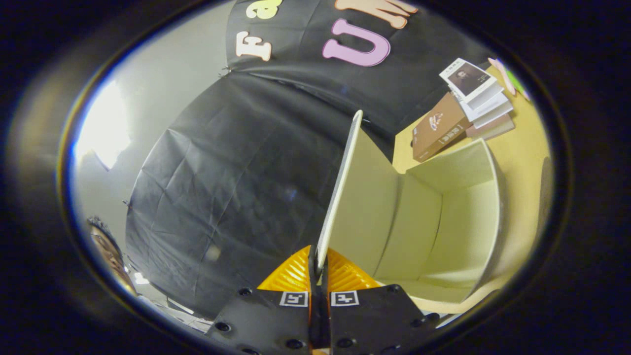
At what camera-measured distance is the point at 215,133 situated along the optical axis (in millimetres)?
690

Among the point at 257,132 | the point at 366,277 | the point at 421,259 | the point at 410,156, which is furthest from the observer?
the point at 257,132

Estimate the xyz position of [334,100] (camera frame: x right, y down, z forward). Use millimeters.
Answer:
(94, -575, 849)

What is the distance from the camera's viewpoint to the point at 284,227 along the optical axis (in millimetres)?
669

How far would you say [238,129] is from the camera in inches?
28.70

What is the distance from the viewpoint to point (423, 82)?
50.3 centimetres

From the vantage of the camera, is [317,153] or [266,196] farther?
[317,153]

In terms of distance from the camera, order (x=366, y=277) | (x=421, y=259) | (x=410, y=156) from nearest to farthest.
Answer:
(x=366, y=277)
(x=421, y=259)
(x=410, y=156)

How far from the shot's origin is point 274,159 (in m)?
0.738

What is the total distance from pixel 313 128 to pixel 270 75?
58.0 cm

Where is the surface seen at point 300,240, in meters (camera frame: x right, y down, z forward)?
(-0.081, 0.285, 0.669)

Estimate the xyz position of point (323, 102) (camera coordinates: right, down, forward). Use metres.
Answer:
(0.030, -0.571, 0.872)

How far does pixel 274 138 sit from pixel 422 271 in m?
0.843

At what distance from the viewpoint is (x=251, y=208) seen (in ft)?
2.138

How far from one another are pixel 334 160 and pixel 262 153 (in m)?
0.366

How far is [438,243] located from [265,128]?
2.910ft

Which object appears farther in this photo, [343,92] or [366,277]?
[343,92]

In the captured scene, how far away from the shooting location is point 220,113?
72.3 centimetres

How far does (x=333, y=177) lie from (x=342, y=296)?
73.6 centimetres

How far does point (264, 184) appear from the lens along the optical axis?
0.696m

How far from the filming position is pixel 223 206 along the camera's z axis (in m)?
0.620

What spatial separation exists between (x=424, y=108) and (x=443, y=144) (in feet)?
1.521

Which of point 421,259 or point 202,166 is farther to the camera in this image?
point 202,166
